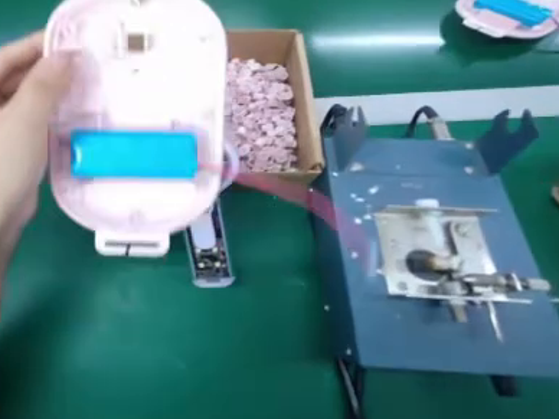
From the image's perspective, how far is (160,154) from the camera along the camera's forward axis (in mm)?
231

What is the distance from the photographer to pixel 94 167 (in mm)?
229

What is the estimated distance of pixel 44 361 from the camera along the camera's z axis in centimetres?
36.1

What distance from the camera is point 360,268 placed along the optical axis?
322 mm

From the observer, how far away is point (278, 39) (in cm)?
40.4

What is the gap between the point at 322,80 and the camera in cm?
147.2

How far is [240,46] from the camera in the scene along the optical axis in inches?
16.05

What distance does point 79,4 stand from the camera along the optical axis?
0.18 meters
